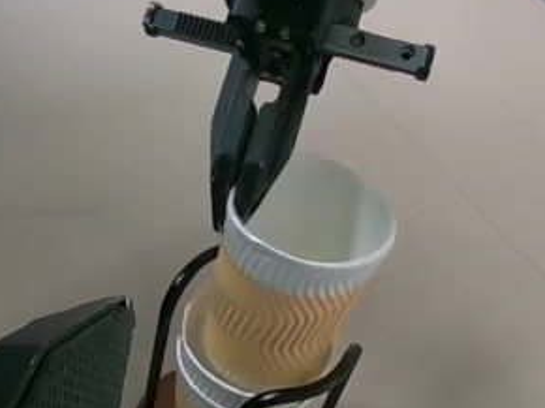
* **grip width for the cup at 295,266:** 6 centimeters.
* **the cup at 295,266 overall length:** 10 centimeters.
